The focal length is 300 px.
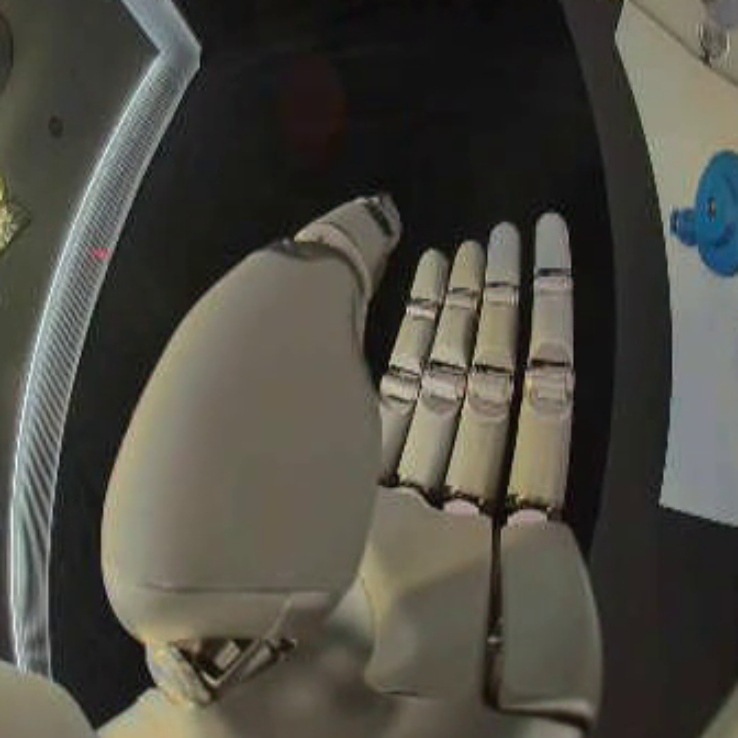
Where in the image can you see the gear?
(719, 211)

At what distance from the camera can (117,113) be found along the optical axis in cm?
92.3

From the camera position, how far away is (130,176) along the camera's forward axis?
1.02m

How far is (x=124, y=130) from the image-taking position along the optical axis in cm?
95.3

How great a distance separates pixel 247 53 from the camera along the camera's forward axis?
1.00 m
